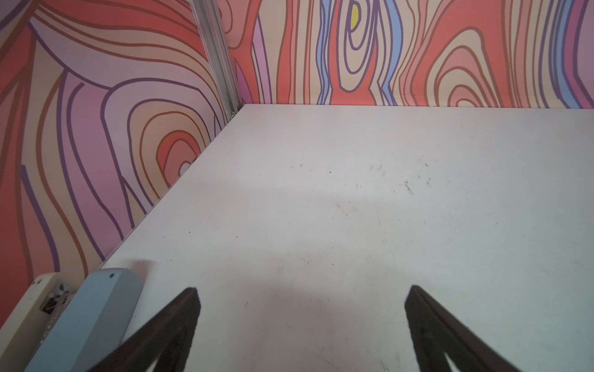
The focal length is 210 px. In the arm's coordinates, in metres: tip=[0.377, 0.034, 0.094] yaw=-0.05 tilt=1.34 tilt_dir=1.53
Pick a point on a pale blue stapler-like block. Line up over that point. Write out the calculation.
Pale blue stapler-like block: pixel (85, 335)
Spot straight below the gripper: (305, 354)
Error right in the picture ≈ -0.146 m
Error up in the picture ≈ 0.008 m
Picture right, in the arm's axes = (cos(yaw), sin(yaw)) = (cos(-0.05), sin(-0.05)) = (0.999, -0.050)
Picture up, in the arm's axes = (-sin(yaw), cos(yaw)) = (0.050, 0.999)
Move = error right × picture right + error up × picture up = -0.146 × (0.999, -0.050) + 0.008 × (0.050, 0.999) = (-0.145, 0.015) m
Target = tip + move = (0.377, 0.034) + (-0.145, 0.015) = (0.232, 0.049) m
Length of the move = √((-0.145)² + 0.015²) = 0.146 m
Lined up before the move (within 0.02 m)? 0.146 ≥ 0.02, so no
